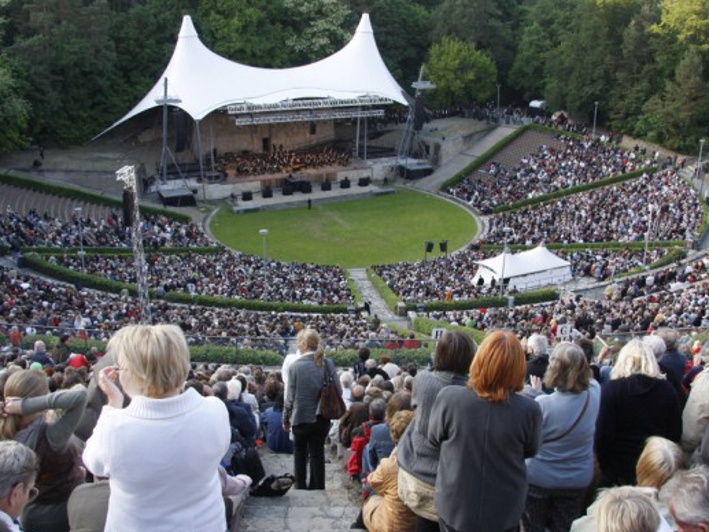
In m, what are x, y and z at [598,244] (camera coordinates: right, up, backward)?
(9.48, 0.82, -31.30)

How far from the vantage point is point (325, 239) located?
34.6 meters

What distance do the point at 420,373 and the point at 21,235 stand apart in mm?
27470

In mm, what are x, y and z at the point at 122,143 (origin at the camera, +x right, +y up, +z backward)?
(-11886, 6293, -41551)

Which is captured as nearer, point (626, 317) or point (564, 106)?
point (626, 317)

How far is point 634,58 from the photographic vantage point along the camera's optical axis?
143 ft

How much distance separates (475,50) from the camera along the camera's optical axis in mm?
48072

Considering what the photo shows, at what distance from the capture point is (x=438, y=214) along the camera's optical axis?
37975mm

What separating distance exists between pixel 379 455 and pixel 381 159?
37.5 meters

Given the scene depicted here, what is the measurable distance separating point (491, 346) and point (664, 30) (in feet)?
143

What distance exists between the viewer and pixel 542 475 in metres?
5.29

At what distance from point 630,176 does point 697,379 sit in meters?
35.0

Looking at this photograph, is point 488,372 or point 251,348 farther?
point 251,348

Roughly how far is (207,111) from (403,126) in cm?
1467

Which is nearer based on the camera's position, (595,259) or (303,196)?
(595,259)

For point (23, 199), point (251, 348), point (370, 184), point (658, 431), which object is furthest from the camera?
point (370, 184)

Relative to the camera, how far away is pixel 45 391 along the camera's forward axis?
15.7 ft

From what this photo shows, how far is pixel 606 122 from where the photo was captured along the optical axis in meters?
45.8

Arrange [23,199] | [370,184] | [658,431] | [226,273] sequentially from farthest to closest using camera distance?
[370,184] > [23,199] > [226,273] > [658,431]

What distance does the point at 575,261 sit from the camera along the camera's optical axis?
97.8 ft

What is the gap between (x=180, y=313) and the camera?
21.9 m

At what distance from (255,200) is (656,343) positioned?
1283 inches

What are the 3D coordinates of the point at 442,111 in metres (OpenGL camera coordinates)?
(5.32, 9.35, -49.01)
